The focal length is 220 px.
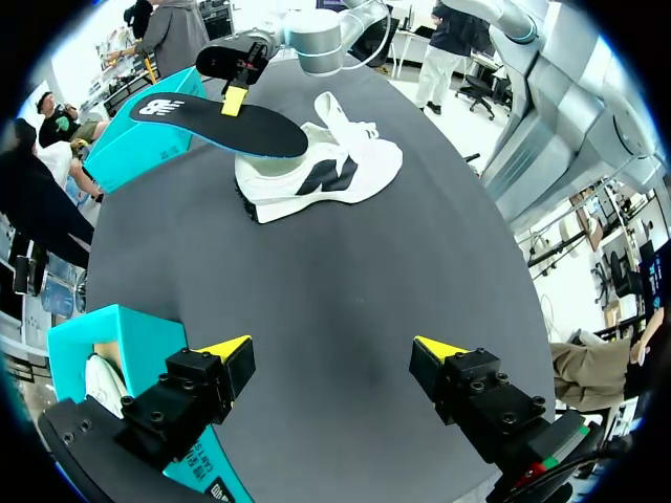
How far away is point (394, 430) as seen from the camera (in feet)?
0.773

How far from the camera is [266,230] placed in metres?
0.339

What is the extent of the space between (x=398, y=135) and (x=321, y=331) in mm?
459

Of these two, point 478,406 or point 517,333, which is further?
point 517,333

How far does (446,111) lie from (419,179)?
2.427m

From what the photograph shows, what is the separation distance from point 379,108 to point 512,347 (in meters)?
0.653

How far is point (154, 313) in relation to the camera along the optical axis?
27.0cm

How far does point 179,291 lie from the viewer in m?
0.290

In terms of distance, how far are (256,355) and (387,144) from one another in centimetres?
40.6

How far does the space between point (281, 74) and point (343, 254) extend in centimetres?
73.3

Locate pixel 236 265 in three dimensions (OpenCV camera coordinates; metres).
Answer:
(-0.148, 0.013, 0.314)

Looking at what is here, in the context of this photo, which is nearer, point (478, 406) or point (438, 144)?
point (478, 406)

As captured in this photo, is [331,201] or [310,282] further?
[331,201]

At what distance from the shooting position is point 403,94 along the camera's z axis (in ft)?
1.844

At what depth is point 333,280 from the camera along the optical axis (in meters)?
0.315

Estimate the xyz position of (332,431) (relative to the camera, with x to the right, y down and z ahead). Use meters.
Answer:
(-0.001, 0.238, 0.233)

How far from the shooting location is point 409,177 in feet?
1.322

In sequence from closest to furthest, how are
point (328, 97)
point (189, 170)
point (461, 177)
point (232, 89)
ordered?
point (232, 89) < point (328, 97) < point (189, 170) < point (461, 177)

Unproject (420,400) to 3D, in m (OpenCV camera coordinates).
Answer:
(0.126, 0.209, 0.254)

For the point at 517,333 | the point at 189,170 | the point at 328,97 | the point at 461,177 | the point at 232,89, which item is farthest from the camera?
the point at 461,177

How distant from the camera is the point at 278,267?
1.041 ft

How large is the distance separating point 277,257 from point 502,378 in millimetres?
309

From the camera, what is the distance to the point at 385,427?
238mm
